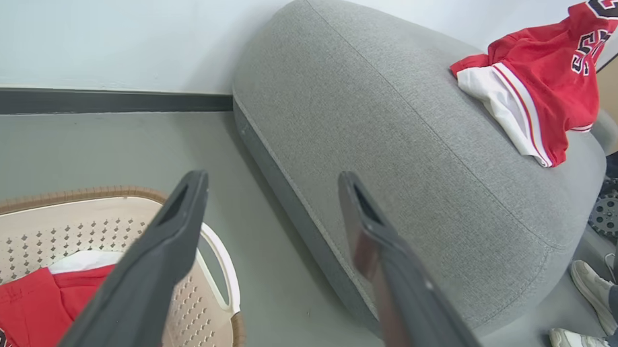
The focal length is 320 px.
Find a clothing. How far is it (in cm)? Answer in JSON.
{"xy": [533, 81], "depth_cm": 39.5}
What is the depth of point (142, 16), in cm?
47.1
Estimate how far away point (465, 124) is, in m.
0.387
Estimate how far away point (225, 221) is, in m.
0.542
